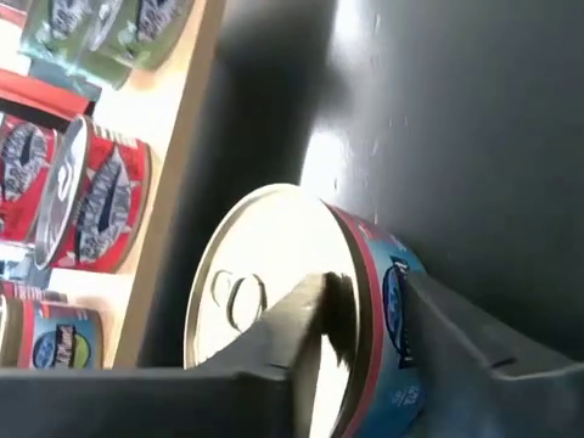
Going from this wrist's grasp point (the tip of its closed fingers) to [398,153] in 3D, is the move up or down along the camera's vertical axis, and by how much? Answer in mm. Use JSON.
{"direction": "up", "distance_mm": 44}

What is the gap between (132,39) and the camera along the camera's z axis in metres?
0.238

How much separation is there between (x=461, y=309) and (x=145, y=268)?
17.0 centimetres

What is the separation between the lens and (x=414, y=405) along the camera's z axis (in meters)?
0.104

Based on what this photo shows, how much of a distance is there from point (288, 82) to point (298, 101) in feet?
0.055

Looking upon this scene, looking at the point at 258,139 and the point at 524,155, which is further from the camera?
the point at 258,139

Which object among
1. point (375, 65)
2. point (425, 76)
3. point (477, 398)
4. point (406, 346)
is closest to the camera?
point (477, 398)

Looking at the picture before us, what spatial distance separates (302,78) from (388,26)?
0.173 feet

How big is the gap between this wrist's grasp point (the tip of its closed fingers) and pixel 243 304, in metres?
0.040

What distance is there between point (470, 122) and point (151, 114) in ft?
0.603

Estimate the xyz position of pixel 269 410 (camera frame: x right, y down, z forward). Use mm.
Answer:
(-3, 22, 46)

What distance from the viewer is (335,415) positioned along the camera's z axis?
0.088 meters

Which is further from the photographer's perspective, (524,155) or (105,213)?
(105,213)

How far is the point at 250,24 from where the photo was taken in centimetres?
24.8

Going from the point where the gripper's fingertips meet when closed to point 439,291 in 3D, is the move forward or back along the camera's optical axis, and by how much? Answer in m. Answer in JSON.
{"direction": "back", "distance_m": 0.020}

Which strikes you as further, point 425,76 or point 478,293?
point 425,76

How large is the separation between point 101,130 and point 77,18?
110mm

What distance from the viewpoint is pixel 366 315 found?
0.091m

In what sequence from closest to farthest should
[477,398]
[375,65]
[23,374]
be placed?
1. [23,374]
2. [477,398]
3. [375,65]

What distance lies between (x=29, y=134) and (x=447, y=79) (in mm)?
257

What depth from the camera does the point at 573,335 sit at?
88mm

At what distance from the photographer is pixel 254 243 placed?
12.6 cm

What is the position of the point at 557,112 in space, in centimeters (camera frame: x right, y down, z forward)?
(7.2, -2.9, 9.9)

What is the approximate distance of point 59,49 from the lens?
28.9cm

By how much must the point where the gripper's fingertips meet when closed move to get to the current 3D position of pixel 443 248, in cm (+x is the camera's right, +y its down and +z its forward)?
(2.6, -1.1, 1.2)

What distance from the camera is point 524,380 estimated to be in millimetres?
51

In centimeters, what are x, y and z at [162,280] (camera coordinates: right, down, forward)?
(-8.8, 4.2, 27.9)
